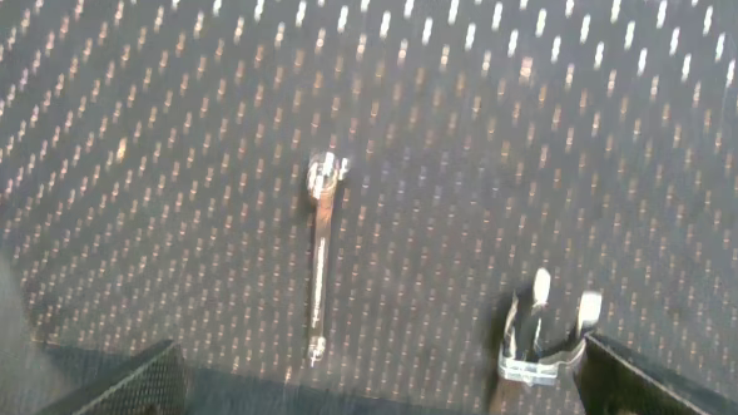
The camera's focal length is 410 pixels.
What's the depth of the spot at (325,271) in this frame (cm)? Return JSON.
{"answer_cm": 32.1}

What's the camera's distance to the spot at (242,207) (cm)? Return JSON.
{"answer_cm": 30.1}

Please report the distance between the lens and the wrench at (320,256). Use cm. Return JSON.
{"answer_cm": 31.5}

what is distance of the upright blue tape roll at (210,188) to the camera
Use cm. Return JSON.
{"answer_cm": null}

